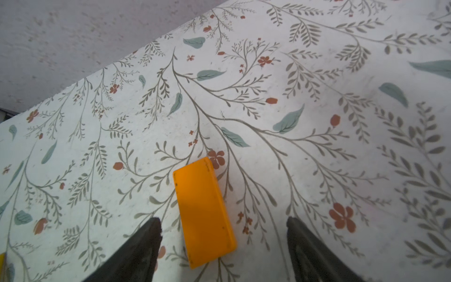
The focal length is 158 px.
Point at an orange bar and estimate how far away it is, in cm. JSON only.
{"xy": [203, 212], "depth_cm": 10.1}
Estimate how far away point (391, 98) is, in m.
0.12
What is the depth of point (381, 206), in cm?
9.4
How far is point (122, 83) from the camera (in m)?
0.20
